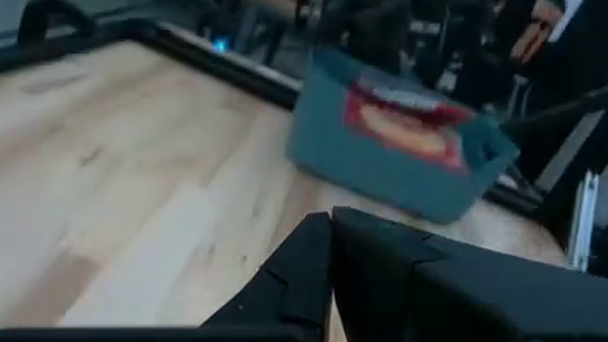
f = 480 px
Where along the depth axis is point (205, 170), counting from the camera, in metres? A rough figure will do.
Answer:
0.49 metres
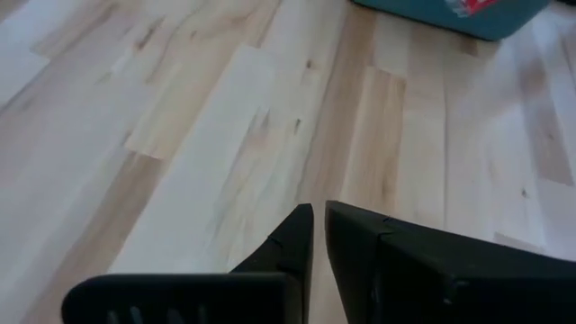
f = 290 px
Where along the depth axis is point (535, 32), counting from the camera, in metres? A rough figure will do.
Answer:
0.39 metres
